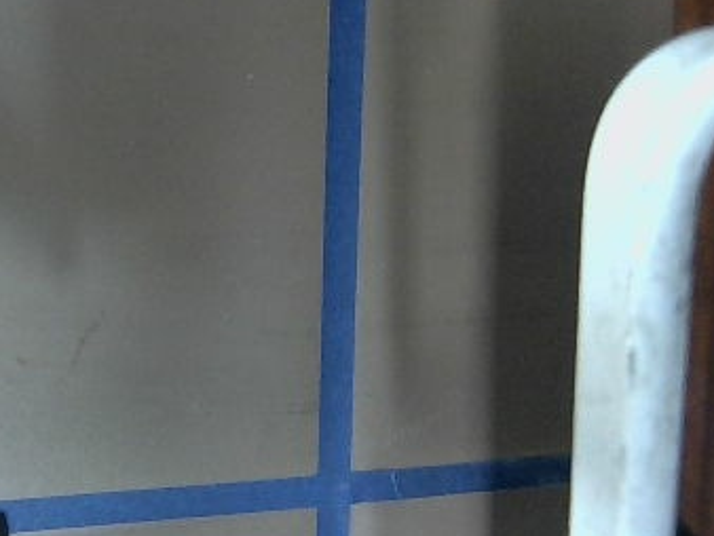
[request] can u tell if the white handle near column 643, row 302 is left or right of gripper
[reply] The lateral correction needed for the white handle near column 643, row 302 is to the right.
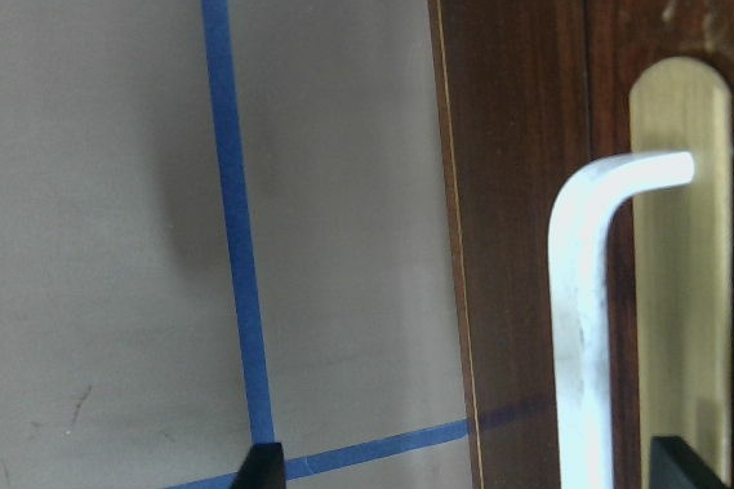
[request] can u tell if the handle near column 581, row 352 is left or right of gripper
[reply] The lateral correction needed for the handle near column 581, row 352 is to the right.
